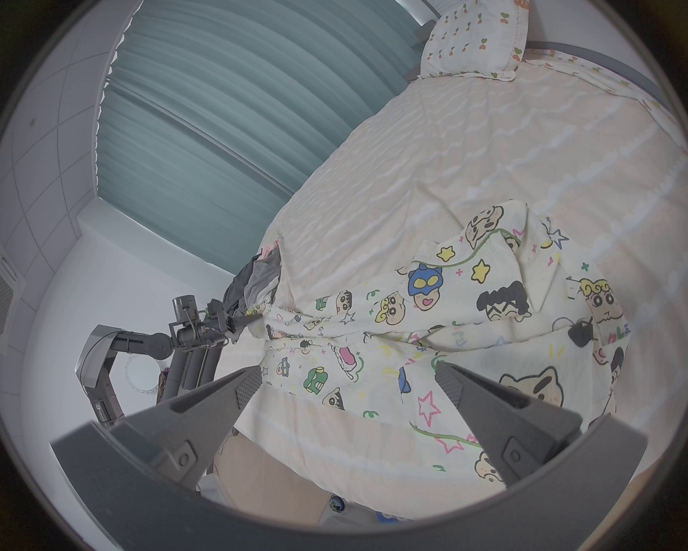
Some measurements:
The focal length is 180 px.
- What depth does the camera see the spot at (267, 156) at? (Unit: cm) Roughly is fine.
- 133 centimeters.
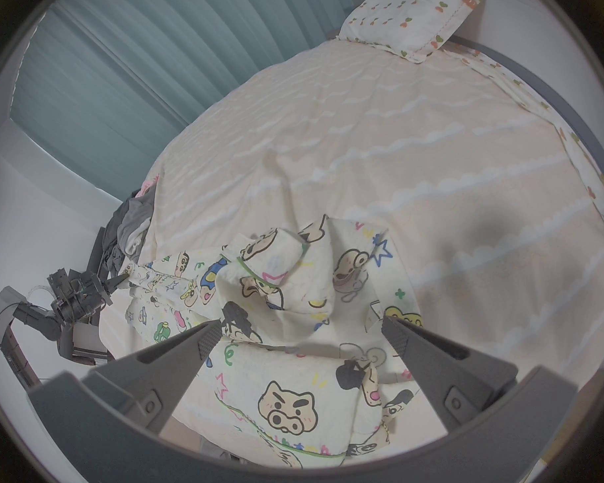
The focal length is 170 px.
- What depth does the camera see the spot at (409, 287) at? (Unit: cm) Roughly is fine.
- 13 centimeters.
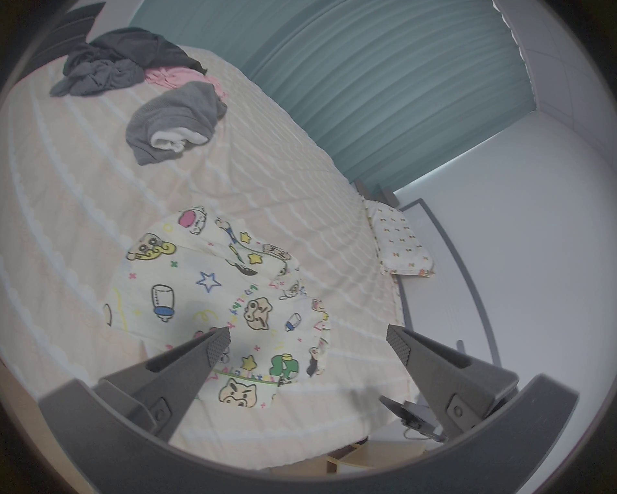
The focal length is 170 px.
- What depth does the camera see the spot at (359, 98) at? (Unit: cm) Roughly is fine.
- 103 centimeters.
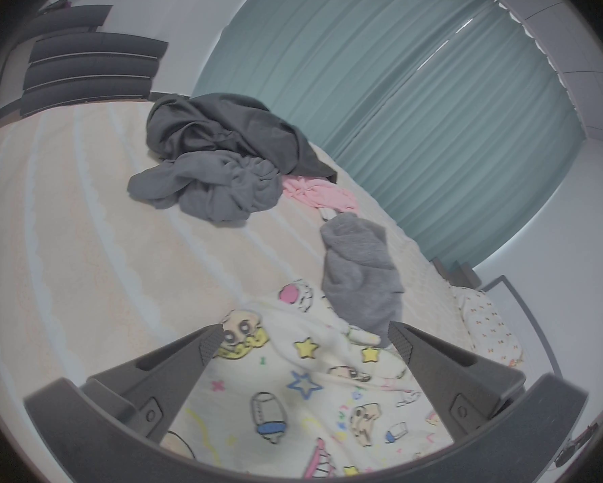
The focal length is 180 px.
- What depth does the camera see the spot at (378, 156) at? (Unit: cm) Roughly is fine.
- 119 centimeters.
